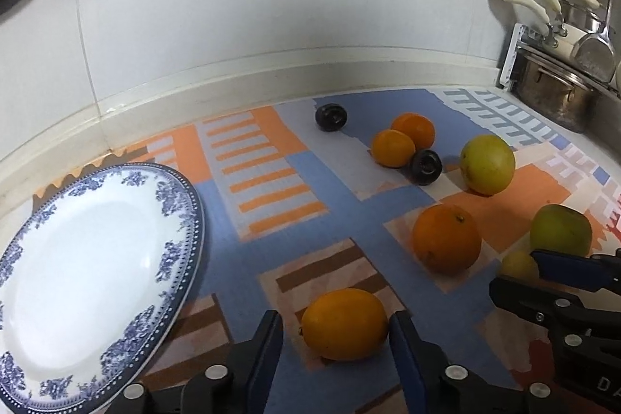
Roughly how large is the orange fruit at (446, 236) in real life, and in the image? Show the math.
Physical size ≈ 3.9 cm
Edges: (446, 204), (446, 274)
Size in pixels = 274 − 204 = 70 px
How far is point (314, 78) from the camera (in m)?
0.32
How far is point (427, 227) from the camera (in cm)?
15.1
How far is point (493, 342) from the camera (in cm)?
13.4
